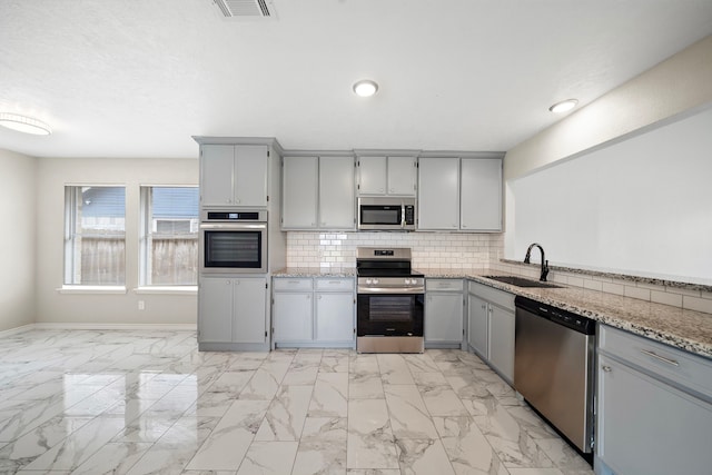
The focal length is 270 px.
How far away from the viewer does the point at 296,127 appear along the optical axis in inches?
115

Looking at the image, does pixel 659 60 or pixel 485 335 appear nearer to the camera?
pixel 659 60

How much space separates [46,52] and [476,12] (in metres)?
2.64

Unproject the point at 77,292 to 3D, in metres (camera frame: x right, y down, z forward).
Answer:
(-4.15, 0.81, 4.07)

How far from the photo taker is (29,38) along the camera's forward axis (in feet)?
5.35

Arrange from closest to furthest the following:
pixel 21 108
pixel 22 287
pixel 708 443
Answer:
pixel 708 443
pixel 21 108
pixel 22 287

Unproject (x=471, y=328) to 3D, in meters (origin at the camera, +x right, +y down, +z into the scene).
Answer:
(1.38, 1.10, 3.29)

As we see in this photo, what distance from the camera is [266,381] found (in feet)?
8.64

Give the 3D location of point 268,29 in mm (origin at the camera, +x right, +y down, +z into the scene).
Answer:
(-498, -1186, 1561)

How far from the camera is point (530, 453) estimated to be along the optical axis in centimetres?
174

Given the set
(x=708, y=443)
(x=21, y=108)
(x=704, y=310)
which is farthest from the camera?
(x=21, y=108)

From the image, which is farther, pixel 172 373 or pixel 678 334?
pixel 172 373

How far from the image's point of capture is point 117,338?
3703 mm

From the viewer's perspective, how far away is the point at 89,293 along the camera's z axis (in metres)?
4.07

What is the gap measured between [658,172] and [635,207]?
388 millimetres

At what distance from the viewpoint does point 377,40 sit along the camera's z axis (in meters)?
1.64

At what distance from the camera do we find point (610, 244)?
3.19m

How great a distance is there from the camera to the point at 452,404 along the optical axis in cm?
226

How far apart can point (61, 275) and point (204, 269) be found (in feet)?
9.04

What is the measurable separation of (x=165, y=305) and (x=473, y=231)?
4614 millimetres

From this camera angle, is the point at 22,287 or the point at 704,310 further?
the point at 22,287

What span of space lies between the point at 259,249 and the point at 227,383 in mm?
1410

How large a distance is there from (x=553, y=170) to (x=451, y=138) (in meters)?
1.47
